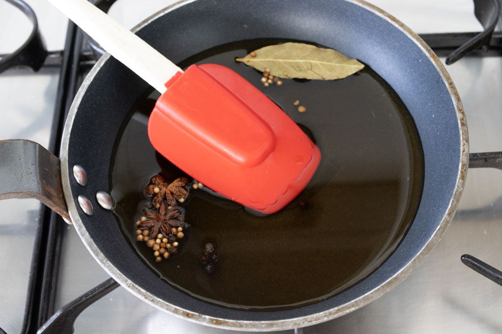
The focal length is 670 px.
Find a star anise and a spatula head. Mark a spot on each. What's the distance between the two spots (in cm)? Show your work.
Star anise: pixel (161, 220), depth ≈ 37.7 cm
Spatula head: pixel (232, 137), depth ≈ 34.7 cm
Difference in the image plane ≈ 6.1 cm
Depth difference = 37.7 - 34.7 = 3.0 cm
Distance = sqrt(difference in the image plane^2 + depth difference^2) = sqrt(6.1^2 + 3.0^2) = 6.8 cm
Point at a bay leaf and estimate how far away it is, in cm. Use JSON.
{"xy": [301, 62], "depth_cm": 41.2}
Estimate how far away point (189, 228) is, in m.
0.38
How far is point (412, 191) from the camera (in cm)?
38.7
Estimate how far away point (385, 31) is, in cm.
39.6
